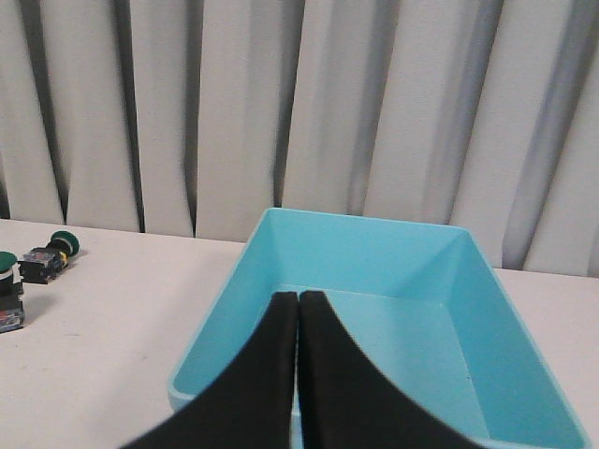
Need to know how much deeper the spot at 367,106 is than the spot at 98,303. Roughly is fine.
About 9 cm
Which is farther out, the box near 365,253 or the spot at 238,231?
The spot at 238,231
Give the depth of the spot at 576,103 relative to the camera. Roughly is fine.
About 58 cm
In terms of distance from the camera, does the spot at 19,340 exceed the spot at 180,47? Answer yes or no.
No
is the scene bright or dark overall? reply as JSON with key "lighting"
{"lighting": "bright"}
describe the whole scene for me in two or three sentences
An open, empty light-blue bin sits on a pale tabletop, with the dark gripper reaching in from the bottom of the view. Two small dark objects with green round tops are on the table at the left. A light grey curtain hangs behind everything.
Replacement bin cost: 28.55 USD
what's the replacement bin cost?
28.55 USD
